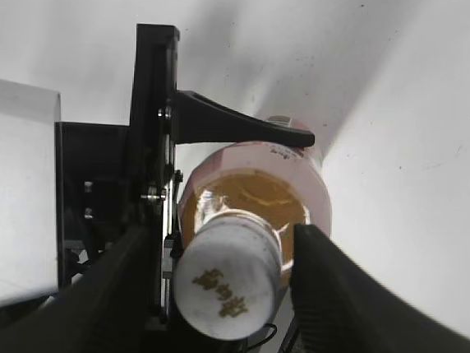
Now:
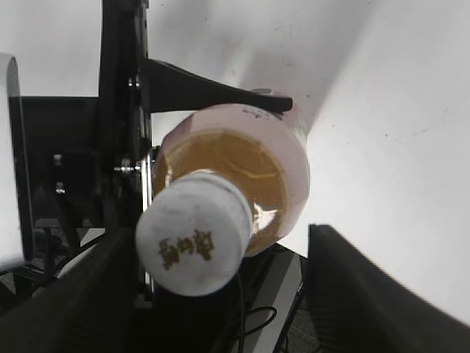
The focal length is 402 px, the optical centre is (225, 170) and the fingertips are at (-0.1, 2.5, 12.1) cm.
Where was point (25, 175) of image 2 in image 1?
[60, 205]
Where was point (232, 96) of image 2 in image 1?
[259, 132]
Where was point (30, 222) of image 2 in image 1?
[64, 251]
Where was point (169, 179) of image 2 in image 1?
[200, 216]
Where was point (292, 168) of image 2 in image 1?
[316, 209]
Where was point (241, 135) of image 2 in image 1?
[271, 176]
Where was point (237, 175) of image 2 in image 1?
[265, 215]
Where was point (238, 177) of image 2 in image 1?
[267, 216]
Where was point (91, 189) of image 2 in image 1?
[119, 216]
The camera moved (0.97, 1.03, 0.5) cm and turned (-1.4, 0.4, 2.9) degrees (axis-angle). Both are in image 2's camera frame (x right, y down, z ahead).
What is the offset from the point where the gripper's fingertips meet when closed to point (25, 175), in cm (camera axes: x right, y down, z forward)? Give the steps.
Match in image 1: (60, 205)
Lens distortion: small
Corrected for the turn = (60, 205) rotated by (1.4, -0.4, -2.9) degrees = (59, 204)
Parallax in x = 59 - 25 = 34 px
Pixels from centre = 59 - 225 = -166 px
Depth = (focal length · move right - pixels from centre · move ahead) / parallax = (402 · 0.97 - (-166) · 0.5) / 34 = (389.94 - (-83)) / 34 = 472.94 / 34 = 13.9 cm
Right of the camera = (x - centre x) · depth / focal length = (25 - 225) · 13.9 / 402 = -6.9 cm
Down from the camera = (y - centre y) · depth / focal length = (175 - 170) · 13.9 / 402 = 0.2 cm
From the fingertips = (right, down, depth) - fingertips = (-6.9, 0.2, 13.9) - (-0.1, 2.5, 12.1) = (-6.8, -2.3, 1.8) cm
If I closed now, would that point be between the fingertips? no
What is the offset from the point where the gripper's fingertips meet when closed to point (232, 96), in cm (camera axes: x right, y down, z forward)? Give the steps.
Match in image 1: (259, 132)
Lens distortion: small
Corrected for the turn = (259, 132) rotated by (1.4, -0.4, -2.9) degrees = (254, 120)
Parallax in y = 120 - 96 = 24 px
Pixels from centre = 120 - 170 = -50 px
Depth = (focal length · move down - pixels from centre · move ahead) / parallax = (402 · 1.03 - (-50) · 0.5) / 24 = (414.06 - (-25)) / 24 = 439.06 / 24 = 18.3 cm
Right of the camera = (x - centre x) · depth / focal length = (232 - 225) · 18.3 / 402 = 0.3 cm
Down from the camera = (y - centre y) · depth / focal length = (96 - 170) · 18.3 / 402 = -3.4 cm
From the fingertips = (right, down, depth) - fingertips = (0.3, -3.4, 18.3) - (-0.1, 2.5, 12.1) = (0.4, -5.9, 6.2) cm
If I closed now, would that point be between the fingertips? no
